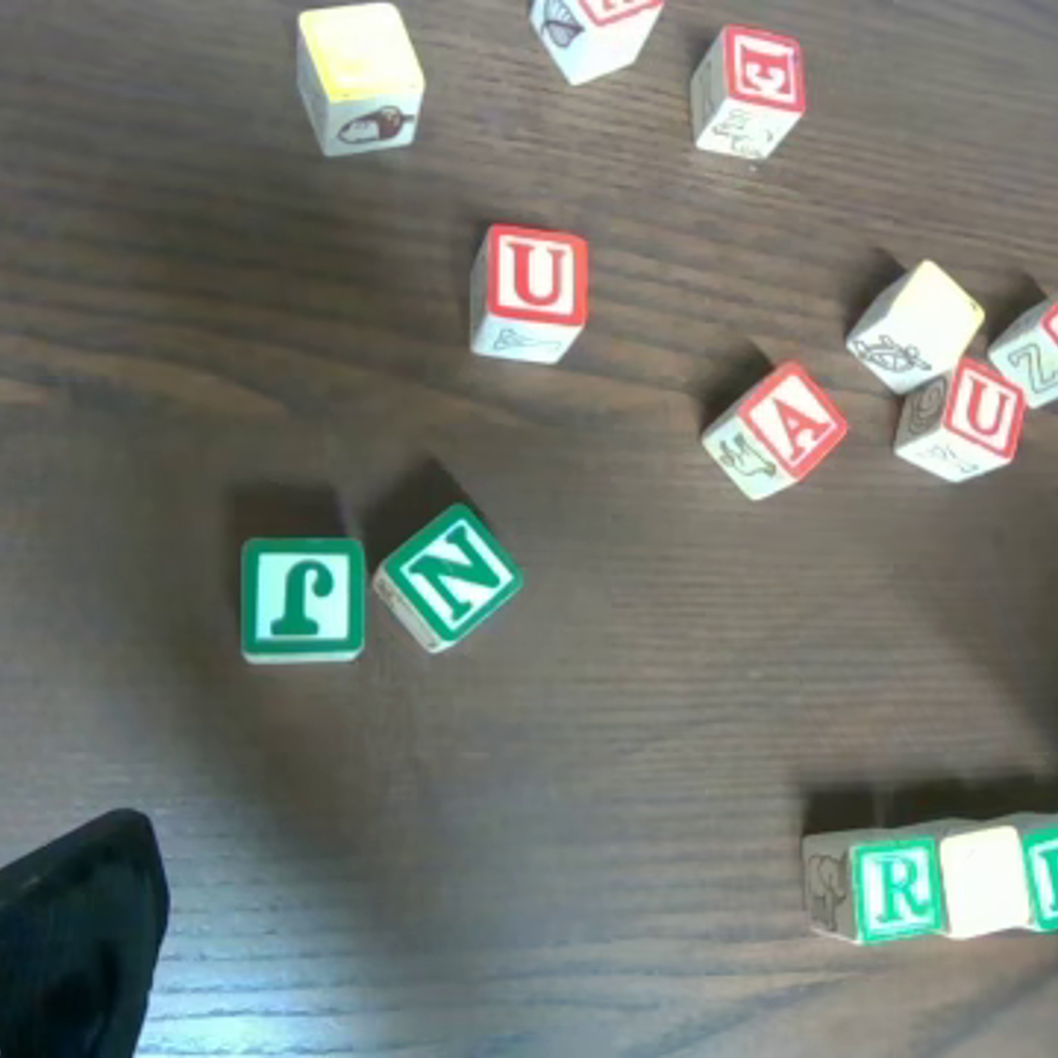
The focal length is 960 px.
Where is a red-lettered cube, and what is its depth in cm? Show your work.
Position in the image: (530, 283)
Edge pixels: (529, 230), (529, 360)
Apparent size = 360 − 230 = 130 px
Actual size ≈ 3.9 cm
Distance = focal length × actual size / apparent size = 960 × 3.9 / 130 = 28.8 cm
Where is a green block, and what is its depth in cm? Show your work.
Position in the image: (301, 574)
Edge pixels: (242, 601), (362, 601)
Apparent size = 362 − 242 = 120 px
Actual size ≈ 3.0 cm
Distance = focal length × actual size / apparent size = 960 × 3.0 / 120 = 24.0 cm
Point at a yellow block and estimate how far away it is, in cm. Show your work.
Position in the image: (371, 72)
Edge pixels: (312, 57), (408, 46)
Apparent size = √((408 − 312)² + (57 − 46)²) = 97 px
Actual size ≈ 2.9 cm
Distance = focal length × actual size / apparent size = 960 × 2.9 / 97 = 28.7 cm
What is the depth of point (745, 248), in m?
0.351
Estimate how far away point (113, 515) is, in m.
0.264
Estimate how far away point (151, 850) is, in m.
0.096
